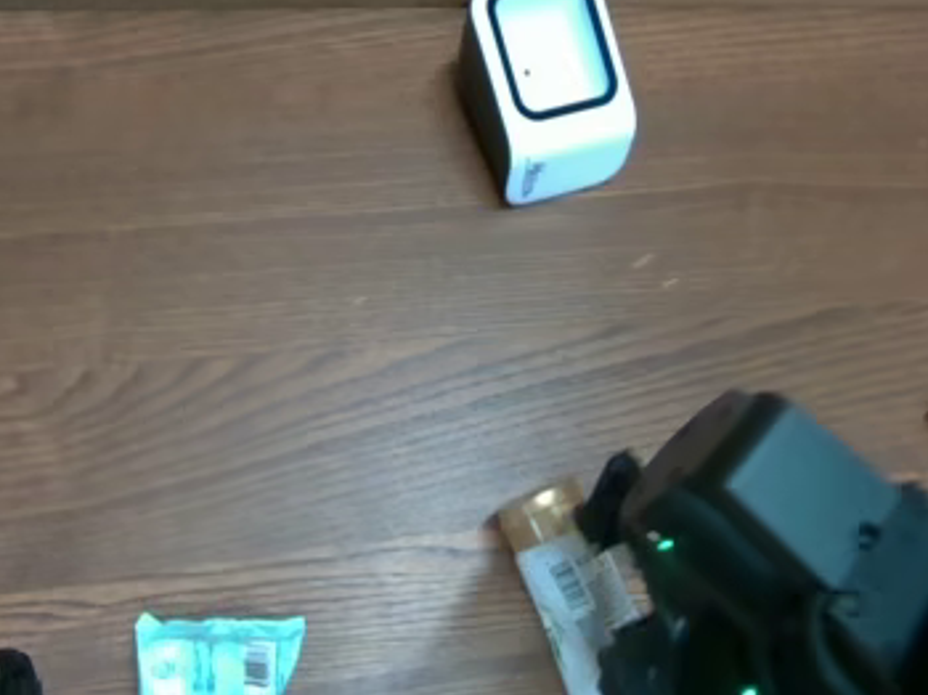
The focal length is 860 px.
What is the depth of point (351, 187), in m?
0.564
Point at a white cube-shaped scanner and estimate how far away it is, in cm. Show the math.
Location: (544, 88)
Edge pixels: (465, 103), (618, 59)
Span in the image = √((618 − 465)² + (103 − 59)²) = 159 px
True span ≈ 10.1 cm
Distance = focal length × true span / span in the image = 860 × 10.1 / 159 = 54.6 cm
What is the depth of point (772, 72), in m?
0.657
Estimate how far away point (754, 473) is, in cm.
24.9
